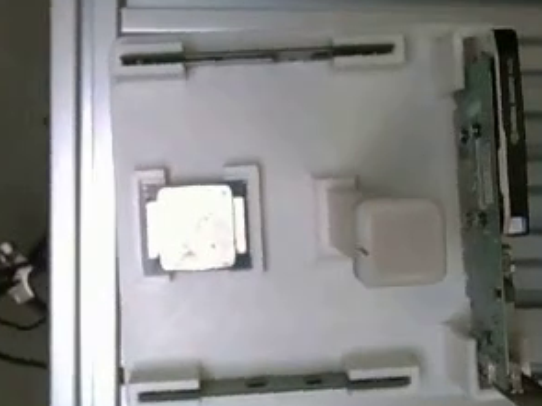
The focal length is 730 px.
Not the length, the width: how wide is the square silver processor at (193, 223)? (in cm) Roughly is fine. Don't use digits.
five centimetres
